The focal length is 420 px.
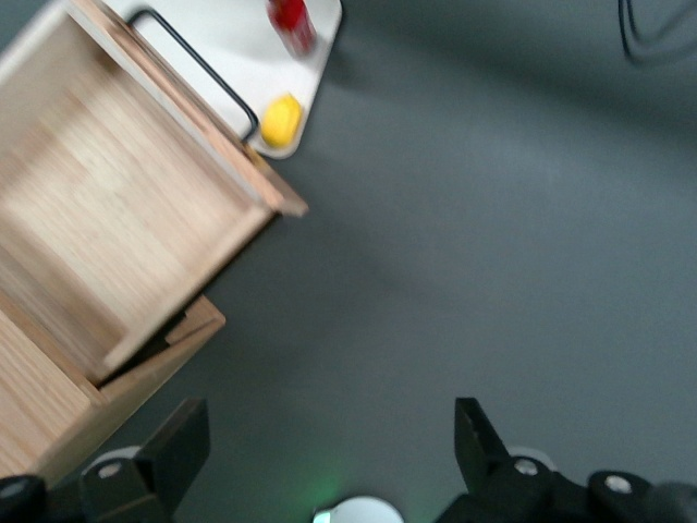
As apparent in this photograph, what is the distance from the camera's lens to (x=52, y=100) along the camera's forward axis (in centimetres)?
39.3

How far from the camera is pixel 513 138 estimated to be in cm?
65.4

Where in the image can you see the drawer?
[119,207]

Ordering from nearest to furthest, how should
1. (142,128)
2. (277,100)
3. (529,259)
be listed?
(142,128), (277,100), (529,259)

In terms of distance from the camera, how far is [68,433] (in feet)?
1.217

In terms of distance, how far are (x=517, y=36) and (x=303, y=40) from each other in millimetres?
326

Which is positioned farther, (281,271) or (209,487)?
(209,487)

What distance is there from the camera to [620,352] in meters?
0.689

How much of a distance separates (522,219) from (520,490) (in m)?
0.638

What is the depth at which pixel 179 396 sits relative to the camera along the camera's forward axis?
72.6 centimetres

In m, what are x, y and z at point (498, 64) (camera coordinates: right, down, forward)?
(0.223, -0.304, 0.641)

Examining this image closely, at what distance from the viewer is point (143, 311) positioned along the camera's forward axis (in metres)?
0.420

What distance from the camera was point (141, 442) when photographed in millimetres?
741

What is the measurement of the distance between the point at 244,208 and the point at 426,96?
0.391 metres

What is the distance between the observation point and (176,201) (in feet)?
1.327

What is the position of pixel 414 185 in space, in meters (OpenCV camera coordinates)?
(0.097, -0.122, 0.669)

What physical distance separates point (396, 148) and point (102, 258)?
440 millimetres
